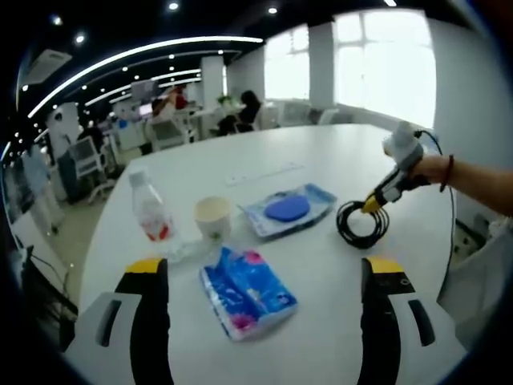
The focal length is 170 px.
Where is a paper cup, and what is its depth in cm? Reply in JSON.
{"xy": [212, 208], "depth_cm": 27.5}
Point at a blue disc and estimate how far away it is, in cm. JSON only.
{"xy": [292, 208], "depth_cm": 37.3}
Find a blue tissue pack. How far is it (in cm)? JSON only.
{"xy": [250, 300], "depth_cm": 18.0}
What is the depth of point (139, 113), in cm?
217.7
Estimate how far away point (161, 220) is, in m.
0.215
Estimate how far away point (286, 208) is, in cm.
37.2
